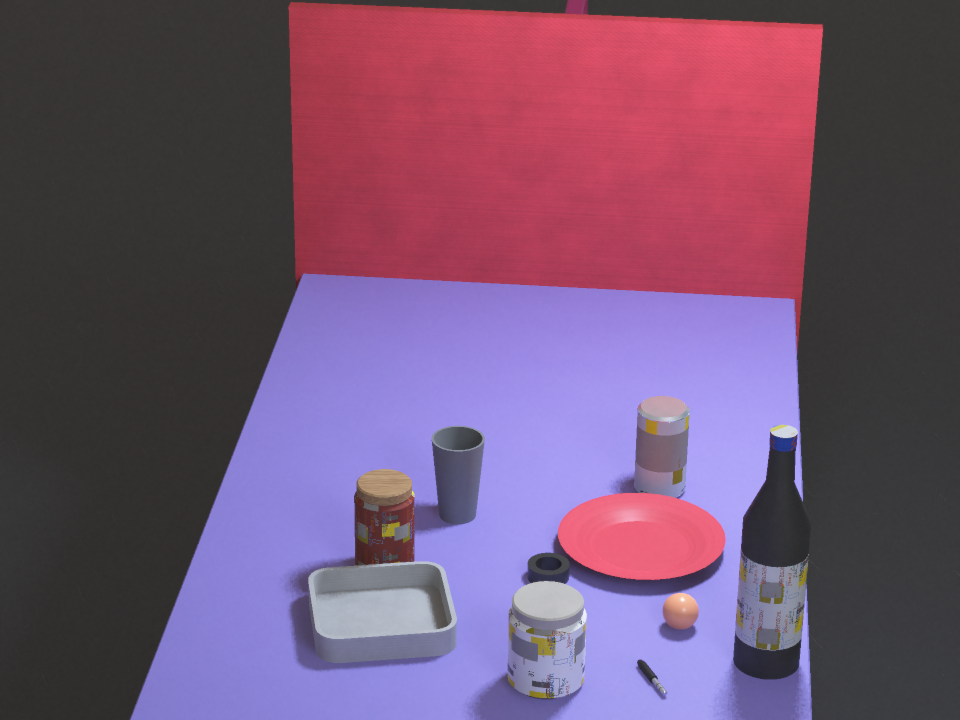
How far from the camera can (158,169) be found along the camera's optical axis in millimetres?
5734

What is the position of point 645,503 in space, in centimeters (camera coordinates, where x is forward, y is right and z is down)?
(306.8, 21.0, 18.2)

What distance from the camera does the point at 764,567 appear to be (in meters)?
2.682

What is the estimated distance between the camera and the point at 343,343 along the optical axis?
11.460ft

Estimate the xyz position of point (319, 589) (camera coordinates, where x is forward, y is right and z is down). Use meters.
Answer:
(2.889, -0.192, 0.274)

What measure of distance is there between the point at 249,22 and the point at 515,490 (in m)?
3.786

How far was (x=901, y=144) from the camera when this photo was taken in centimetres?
592.8

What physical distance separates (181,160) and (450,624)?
3.178 m

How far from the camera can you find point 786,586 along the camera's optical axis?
105.98 inches

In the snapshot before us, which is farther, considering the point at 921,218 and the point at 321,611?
the point at 921,218

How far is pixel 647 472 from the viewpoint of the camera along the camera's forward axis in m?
3.085

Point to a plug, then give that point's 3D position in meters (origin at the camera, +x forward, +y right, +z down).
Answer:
[651,676], at (2.734, 0.194, 0.358)

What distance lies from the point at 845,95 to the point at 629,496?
10.985 feet

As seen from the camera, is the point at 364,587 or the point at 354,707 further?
the point at 364,587

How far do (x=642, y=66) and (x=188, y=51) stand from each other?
10.368 feet

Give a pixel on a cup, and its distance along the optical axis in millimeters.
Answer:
(457, 472), 3002 millimeters

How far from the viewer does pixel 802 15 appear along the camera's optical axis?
6.783 metres

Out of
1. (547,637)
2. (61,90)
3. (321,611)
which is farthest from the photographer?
(61,90)

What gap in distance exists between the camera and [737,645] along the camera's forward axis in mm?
2757
